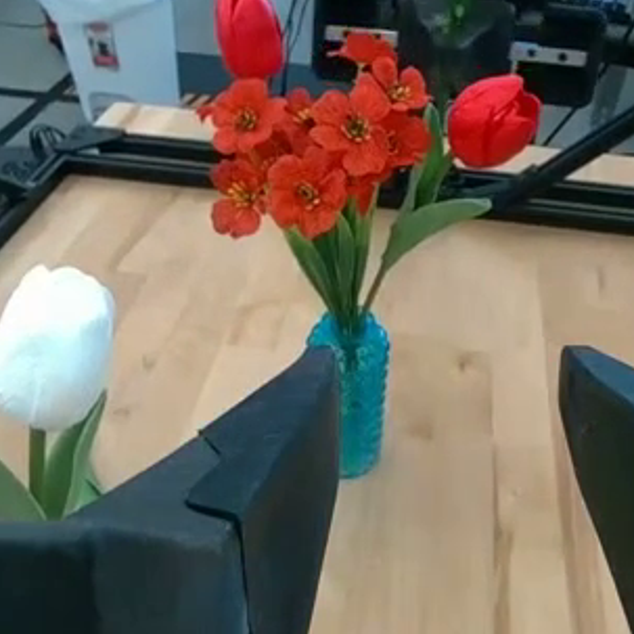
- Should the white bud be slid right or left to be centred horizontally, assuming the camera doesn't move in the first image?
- Right.
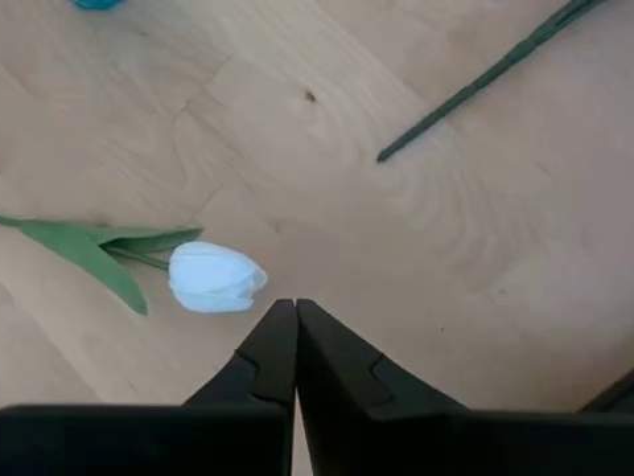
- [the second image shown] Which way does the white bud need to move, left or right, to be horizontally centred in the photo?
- Right.
